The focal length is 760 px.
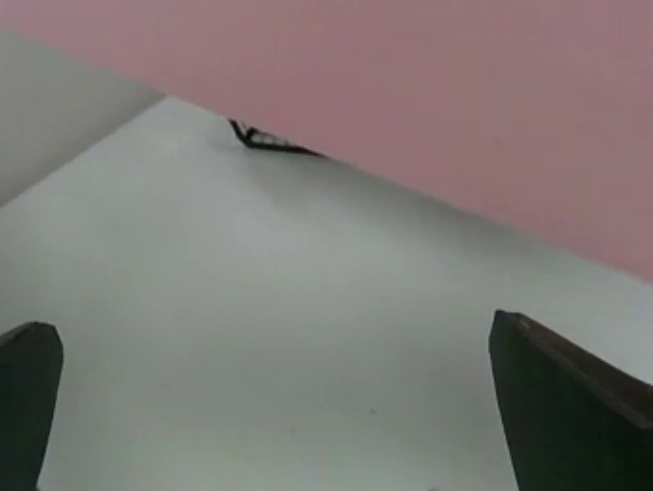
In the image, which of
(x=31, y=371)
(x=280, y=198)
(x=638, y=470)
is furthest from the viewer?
(x=280, y=198)

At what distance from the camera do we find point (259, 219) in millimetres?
666

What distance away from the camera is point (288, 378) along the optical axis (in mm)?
552

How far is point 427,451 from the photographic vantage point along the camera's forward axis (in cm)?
49.0

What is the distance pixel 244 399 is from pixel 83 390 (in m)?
0.138

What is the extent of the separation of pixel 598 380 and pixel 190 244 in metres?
0.584

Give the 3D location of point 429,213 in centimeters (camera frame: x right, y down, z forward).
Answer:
(8.4, -2.6, 62.0)

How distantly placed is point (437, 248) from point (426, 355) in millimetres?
97

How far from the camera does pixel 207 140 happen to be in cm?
75.6

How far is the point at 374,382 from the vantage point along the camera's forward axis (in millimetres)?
533

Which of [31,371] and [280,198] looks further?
[280,198]

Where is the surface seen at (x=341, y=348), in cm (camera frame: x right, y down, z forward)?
(1.1, 7.5, 55.8)

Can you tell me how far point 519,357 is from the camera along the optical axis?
0.133m

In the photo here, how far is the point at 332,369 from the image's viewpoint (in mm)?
548

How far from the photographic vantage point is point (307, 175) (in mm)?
685

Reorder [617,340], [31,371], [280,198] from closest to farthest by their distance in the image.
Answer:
[31,371] → [617,340] → [280,198]

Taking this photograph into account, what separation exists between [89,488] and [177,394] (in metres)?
0.090

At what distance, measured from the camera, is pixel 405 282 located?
581 millimetres

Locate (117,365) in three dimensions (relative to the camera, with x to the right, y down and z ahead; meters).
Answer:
(-0.167, 0.095, 0.599)

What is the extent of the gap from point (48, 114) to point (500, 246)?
48.8 centimetres

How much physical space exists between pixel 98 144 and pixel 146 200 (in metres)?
0.124
